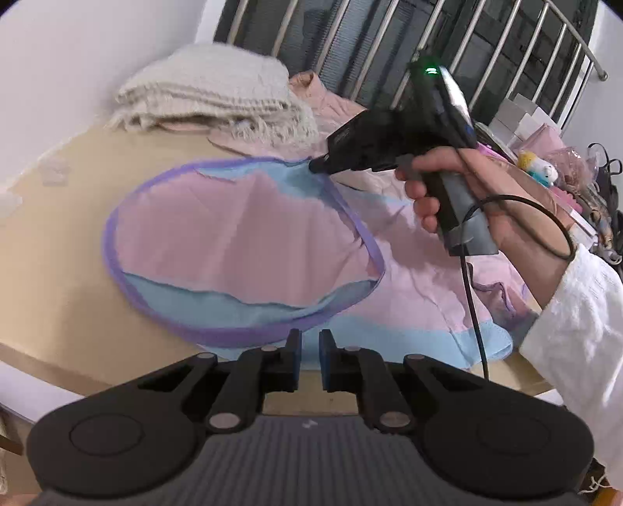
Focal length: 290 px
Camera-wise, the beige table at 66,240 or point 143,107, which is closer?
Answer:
the beige table at 66,240
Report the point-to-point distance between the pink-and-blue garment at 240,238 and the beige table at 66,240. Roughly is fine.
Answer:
about 15 cm
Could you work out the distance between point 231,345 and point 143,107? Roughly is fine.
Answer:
about 38 cm
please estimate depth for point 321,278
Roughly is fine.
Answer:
about 23 cm
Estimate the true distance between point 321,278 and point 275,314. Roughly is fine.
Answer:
about 5 cm
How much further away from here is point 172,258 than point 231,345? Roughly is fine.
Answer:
about 3 cm
